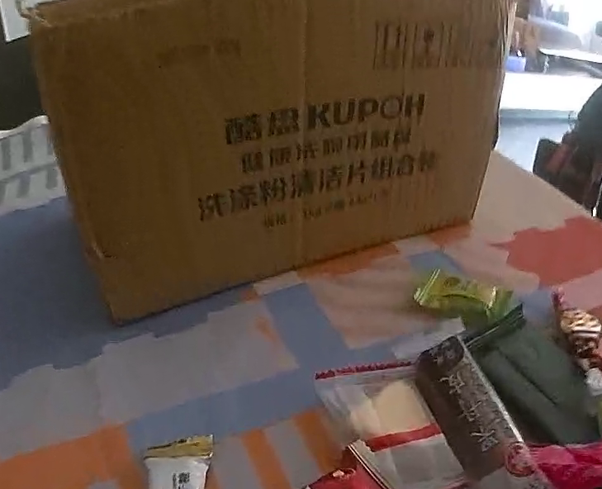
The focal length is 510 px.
The camera sees the surface at (63, 16) at a depth of 26.4 cm.
A straight line from the surface at (63, 16) to the surface at (550, 130) would be 279.8 cm long.
In the real scene, the surface at (419, 142) and the surface at (594, 241) are separated by 15.3 cm, point to point.
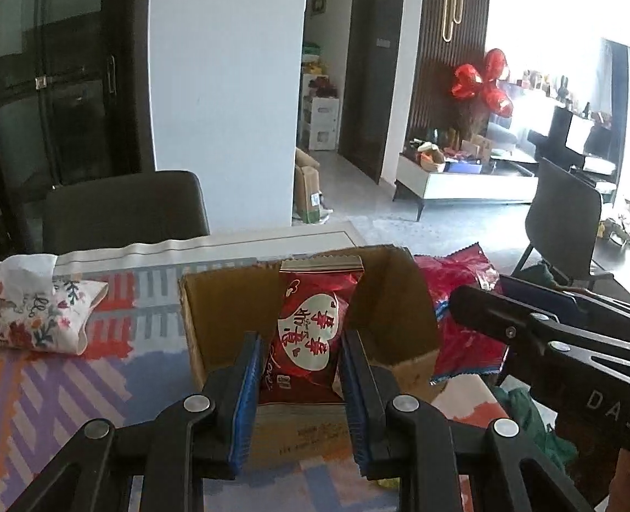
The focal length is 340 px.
The camera sees the surface at (436, 247) at a depth of 208.9 cm.
A straight line from the surface at (455, 128) to the surface at (207, 72) would be 206.2 cm long.
In the real scene, the surface at (456, 88) and the surface at (453, 155) are separated by 53.2 cm, point to point.
